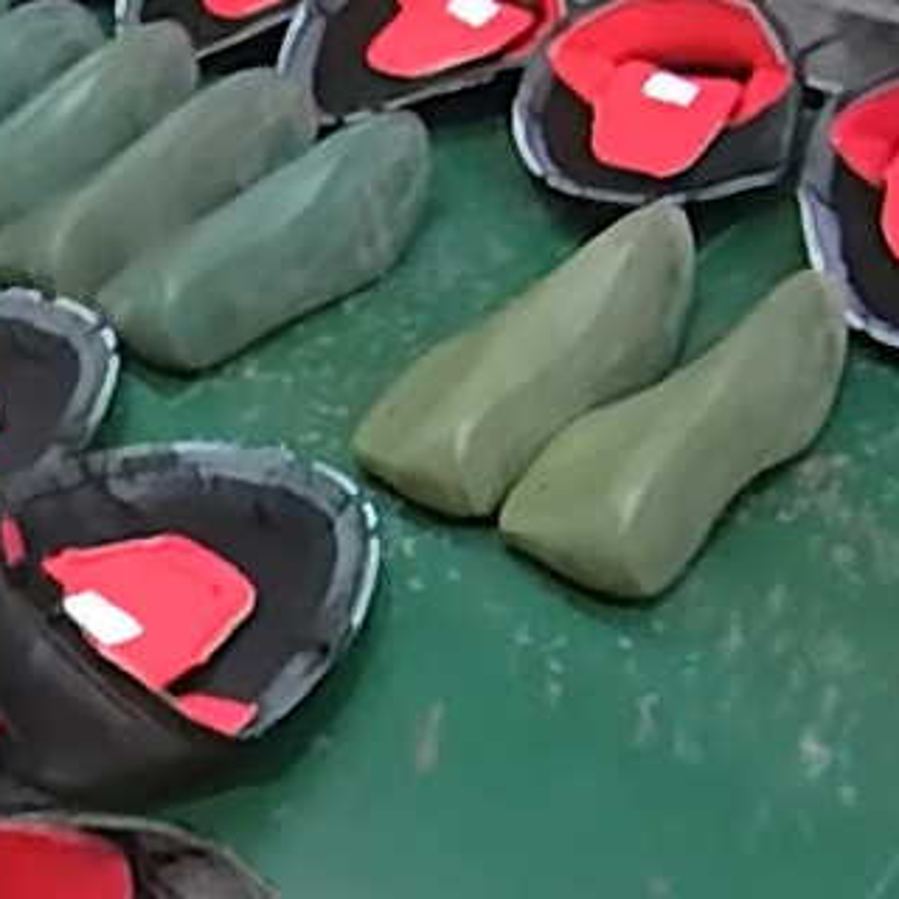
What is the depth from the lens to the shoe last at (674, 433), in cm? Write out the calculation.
Edge pixels: (834, 284), (550, 569)
True size across the view ~ 21.0 cm
Apparent size = sqrt((834 - 550)**2 + (569 - 284)**2) = 402 px
Focal length ~ 1680 px
Distance = focal length * true size / apparent size = 1680 * 21.0 / 402 = 87.8 cm
